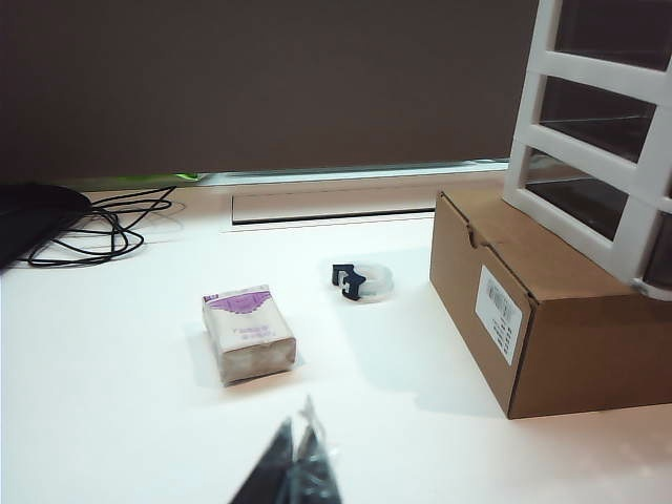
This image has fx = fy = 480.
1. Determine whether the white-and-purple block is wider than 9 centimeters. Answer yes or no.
no
